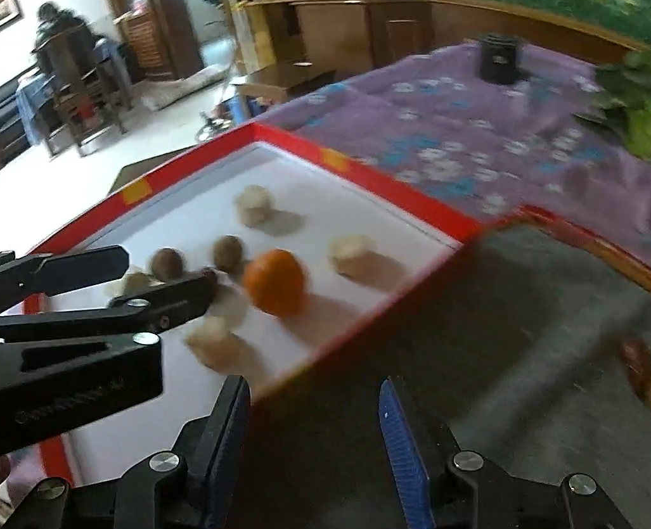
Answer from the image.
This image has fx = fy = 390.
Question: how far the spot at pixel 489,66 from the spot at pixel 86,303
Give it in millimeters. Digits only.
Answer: 533

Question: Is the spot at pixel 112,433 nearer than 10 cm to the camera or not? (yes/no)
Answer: no

